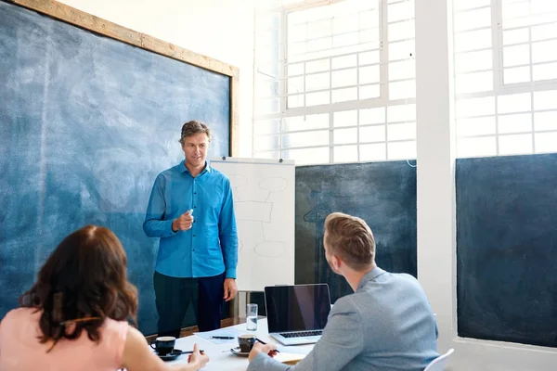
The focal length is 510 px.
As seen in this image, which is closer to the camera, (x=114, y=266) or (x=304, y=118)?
(x=114, y=266)

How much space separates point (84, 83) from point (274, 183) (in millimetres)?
1681

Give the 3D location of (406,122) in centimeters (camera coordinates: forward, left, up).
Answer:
(436, -110, 54)

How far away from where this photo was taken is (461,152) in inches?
160

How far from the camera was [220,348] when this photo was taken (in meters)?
2.10

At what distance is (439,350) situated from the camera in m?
3.81

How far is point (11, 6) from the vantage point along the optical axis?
2.98 metres

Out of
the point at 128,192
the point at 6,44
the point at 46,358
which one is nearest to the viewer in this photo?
the point at 46,358

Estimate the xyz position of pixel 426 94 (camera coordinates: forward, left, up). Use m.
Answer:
(3.95, -1.16, 0.71)

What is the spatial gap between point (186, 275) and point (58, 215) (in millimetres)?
896

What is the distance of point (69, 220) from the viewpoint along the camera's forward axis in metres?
3.28

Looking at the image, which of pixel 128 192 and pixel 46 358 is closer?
pixel 46 358

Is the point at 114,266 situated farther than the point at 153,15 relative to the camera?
No

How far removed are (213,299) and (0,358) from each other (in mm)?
1969

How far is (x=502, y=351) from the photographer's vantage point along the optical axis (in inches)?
143

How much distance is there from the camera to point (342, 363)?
1576 mm

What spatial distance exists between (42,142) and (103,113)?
0.50 meters

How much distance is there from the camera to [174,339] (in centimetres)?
198

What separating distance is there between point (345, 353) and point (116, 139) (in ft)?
8.42

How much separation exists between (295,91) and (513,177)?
223cm

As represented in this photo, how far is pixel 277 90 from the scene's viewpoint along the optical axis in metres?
5.11

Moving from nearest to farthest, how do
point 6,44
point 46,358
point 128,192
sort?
point 46,358 → point 6,44 → point 128,192

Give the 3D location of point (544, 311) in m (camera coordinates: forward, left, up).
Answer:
(3.52, -1.85, -0.88)
